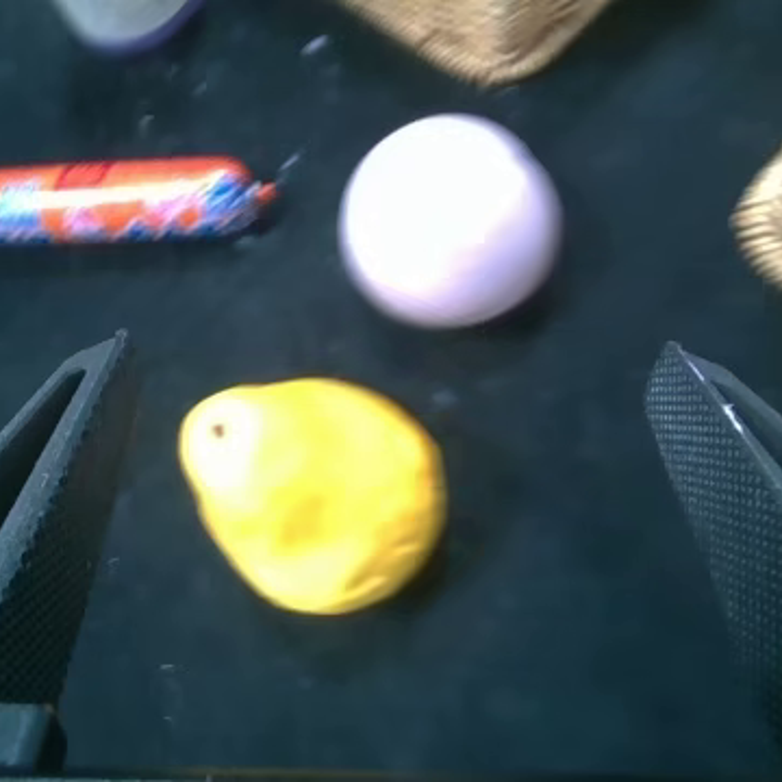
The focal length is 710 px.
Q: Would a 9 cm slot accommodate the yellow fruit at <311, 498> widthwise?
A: Yes.
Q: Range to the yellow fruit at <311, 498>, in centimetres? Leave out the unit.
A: 17.6
